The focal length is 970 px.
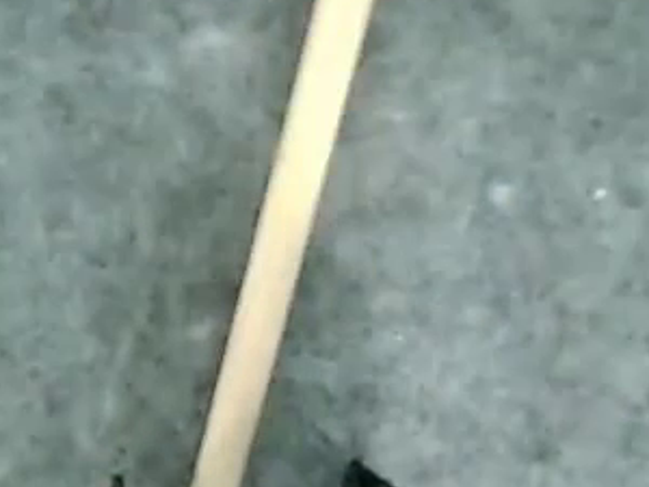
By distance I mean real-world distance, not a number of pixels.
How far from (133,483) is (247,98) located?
54 millimetres

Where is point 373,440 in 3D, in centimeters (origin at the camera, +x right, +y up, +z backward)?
(0.7, -2.6, -13.0)

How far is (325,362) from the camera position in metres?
0.126

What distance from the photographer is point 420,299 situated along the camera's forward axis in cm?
12.4

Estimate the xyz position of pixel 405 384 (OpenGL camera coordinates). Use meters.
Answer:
(0.011, -0.018, -0.127)

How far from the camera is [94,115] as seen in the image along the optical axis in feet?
0.375

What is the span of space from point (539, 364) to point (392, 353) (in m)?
0.019

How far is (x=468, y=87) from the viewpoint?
0.118 meters

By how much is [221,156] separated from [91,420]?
0.039 m

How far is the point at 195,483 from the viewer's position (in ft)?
0.417

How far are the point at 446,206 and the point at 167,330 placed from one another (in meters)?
0.038

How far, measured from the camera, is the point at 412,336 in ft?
0.412

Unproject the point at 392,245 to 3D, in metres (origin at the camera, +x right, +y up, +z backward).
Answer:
(0.008, 0.000, -0.122)

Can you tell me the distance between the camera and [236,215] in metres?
0.119

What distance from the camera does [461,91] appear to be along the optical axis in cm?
11.8

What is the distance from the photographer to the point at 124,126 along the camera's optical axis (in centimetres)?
11.5
